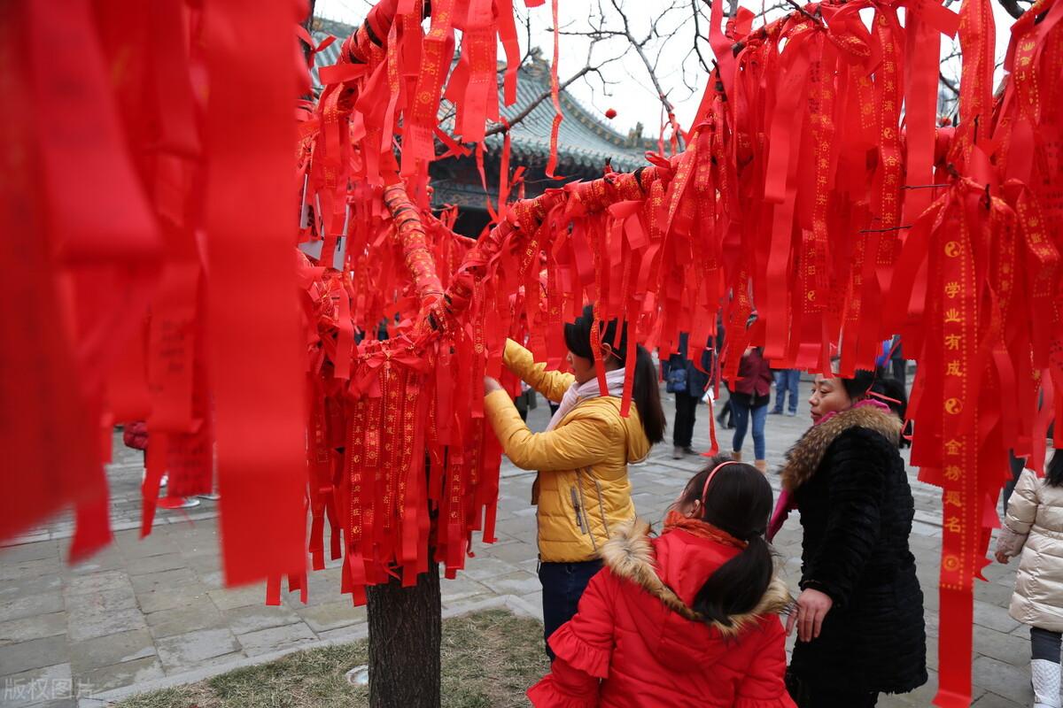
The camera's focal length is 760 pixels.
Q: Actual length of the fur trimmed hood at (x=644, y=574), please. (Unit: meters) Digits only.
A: 0.41
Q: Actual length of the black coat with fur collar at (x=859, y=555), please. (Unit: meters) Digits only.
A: 0.74
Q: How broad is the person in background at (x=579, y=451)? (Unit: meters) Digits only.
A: 0.43
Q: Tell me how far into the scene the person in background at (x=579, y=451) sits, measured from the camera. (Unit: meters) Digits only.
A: 2.16
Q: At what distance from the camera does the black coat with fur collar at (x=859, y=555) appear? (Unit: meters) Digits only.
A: 1.92
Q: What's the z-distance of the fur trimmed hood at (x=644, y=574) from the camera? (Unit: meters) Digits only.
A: 1.64
